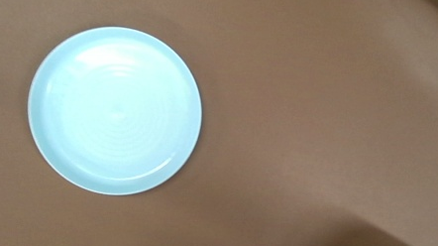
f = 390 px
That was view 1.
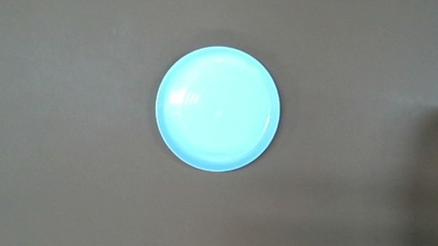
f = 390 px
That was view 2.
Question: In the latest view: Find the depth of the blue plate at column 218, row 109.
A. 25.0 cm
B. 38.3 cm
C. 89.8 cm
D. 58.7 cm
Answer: D. 58.7 cm

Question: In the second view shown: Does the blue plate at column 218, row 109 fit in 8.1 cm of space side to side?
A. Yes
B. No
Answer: B. No

